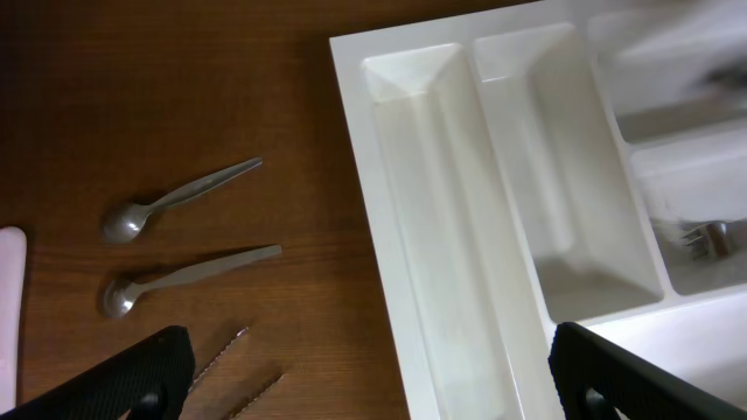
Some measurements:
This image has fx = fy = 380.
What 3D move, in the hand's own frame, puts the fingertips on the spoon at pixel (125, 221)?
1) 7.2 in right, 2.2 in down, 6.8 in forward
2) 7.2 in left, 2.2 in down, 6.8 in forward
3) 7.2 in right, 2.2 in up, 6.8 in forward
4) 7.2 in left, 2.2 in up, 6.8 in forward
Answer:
2) 7.2 in left, 2.2 in down, 6.8 in forward
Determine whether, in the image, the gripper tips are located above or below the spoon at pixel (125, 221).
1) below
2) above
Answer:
1) below
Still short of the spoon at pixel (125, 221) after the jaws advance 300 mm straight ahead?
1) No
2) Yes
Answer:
1) No
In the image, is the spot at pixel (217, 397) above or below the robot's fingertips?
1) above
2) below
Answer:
2) below
